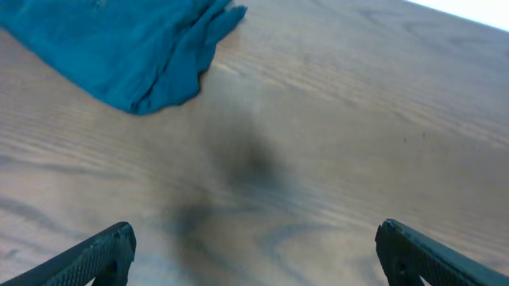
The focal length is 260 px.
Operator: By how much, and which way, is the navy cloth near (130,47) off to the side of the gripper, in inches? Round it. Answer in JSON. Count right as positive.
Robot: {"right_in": -6}
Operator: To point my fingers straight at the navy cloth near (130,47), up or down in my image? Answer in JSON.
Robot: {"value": "up"}
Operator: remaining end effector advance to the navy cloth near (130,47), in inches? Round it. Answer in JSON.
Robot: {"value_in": 10}
